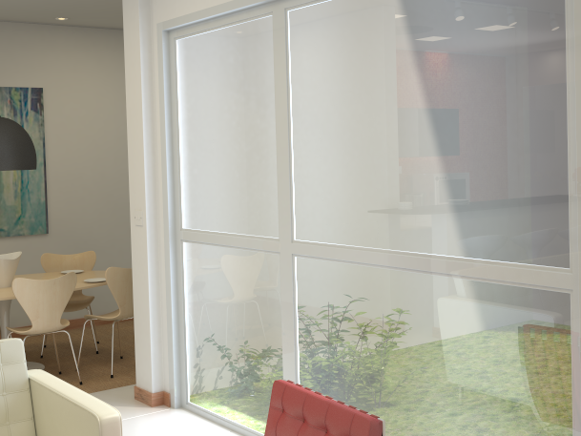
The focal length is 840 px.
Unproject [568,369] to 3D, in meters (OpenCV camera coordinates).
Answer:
(1.11, 0.61, 3.41)

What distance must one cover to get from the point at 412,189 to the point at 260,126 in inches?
51.7

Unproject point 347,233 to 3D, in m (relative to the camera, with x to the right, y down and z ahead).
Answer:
(0.30, 0.08, 4.45)

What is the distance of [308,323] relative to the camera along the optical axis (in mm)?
4786

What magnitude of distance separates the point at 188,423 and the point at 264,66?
7.97ft

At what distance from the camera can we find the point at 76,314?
9000mm

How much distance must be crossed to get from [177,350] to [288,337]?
4.42 feet

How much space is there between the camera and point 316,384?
4767 millimetres

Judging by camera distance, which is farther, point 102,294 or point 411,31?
point 102,294

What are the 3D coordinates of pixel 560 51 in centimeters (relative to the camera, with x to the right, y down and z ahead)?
(107, -66, 332)

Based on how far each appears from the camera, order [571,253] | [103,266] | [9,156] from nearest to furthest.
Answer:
1. [571,253]
2. [9,156]
3. [103,266]

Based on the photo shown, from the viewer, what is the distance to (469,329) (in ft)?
12.5

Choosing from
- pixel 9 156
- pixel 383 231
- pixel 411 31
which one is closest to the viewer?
pixel 411 31

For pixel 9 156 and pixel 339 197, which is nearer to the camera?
pixel 339 197

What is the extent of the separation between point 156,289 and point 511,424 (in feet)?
10.1

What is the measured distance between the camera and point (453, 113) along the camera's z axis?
12.5ft

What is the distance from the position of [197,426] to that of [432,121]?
9.13 feet

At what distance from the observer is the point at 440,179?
3896mm

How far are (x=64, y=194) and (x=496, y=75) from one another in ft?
20.3

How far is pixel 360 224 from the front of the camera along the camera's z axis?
437 centimetres

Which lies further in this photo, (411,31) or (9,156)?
(9,156)

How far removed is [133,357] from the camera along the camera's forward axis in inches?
300

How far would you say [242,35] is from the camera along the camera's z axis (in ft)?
16.8
